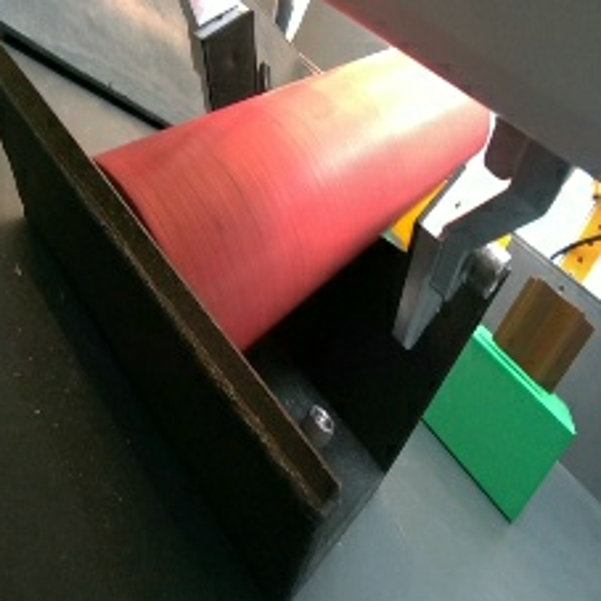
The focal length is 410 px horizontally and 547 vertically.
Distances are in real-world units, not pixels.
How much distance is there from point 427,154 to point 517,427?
14.5cm

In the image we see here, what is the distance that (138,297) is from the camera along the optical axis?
79 mm

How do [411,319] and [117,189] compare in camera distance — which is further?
[411,319]

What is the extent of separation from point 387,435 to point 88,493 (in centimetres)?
10.3

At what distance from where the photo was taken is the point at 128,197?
8.6 cm

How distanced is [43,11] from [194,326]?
0.290 m

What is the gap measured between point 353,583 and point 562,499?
1.085 ft

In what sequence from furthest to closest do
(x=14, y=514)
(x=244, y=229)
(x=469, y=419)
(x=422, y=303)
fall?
1. (x=469, y=419)
2. (x=422, y=303)
3. (x=244, y=229)
4. (x=14, y=514)

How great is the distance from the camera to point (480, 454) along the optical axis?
0.237 meters

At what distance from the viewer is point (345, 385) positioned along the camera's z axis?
160mm

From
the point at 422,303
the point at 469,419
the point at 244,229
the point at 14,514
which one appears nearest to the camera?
the point at 14,514

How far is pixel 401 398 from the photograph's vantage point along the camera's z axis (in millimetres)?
150

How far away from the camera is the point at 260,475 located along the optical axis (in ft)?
0.227

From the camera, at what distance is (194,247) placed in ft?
0.290

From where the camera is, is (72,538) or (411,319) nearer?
(72,538)

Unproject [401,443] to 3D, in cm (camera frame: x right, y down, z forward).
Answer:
(3.7, 3.9, 15.1)

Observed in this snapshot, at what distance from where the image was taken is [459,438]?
243mm

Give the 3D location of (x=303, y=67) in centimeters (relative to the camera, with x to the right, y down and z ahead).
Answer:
(0.4, -28.3, 66.4)

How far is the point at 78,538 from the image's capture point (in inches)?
2.86

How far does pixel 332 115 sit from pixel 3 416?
0.099 m

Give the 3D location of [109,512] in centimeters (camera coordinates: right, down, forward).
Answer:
(-3.7, 3.1, 8.0)

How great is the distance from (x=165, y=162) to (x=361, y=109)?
6.3 cm

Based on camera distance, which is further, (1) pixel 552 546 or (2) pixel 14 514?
(1) pixel 552 546
